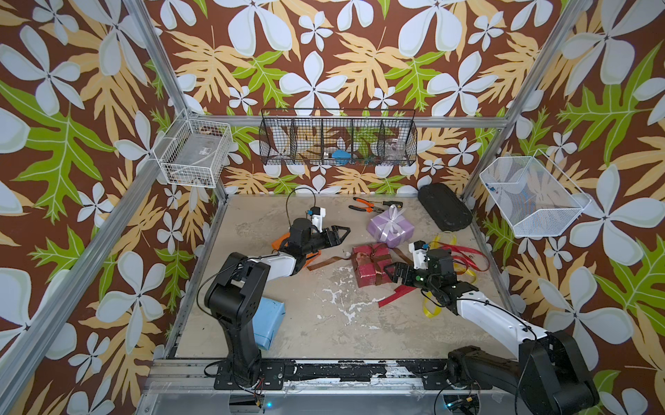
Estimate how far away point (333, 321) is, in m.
0.863
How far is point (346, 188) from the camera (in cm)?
124.8
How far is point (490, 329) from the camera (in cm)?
53.0
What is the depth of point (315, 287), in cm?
93.8
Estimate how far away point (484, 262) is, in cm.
101.6
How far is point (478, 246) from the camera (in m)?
1.070
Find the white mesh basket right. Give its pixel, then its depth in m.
(538, 200), 0.826 m
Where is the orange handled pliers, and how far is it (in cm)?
(371, 208), 116.7 cm
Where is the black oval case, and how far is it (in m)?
(451, 213), 1.089 m
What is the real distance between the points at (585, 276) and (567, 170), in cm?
29.5
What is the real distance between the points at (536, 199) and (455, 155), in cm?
36.5
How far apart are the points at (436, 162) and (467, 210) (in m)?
0.250
